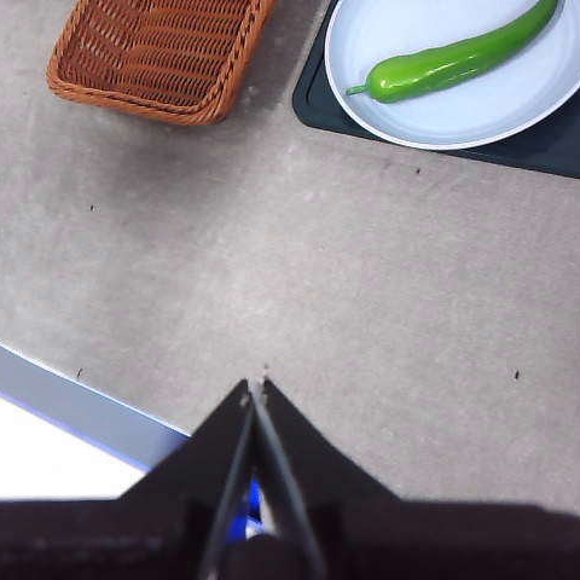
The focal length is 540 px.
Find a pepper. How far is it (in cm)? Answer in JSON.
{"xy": [452, 63], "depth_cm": 39.7}
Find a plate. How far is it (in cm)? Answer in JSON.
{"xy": [511, 110], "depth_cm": 39.9}
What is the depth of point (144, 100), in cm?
45.5
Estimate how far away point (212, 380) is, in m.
0.44
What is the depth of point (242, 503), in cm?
10.4
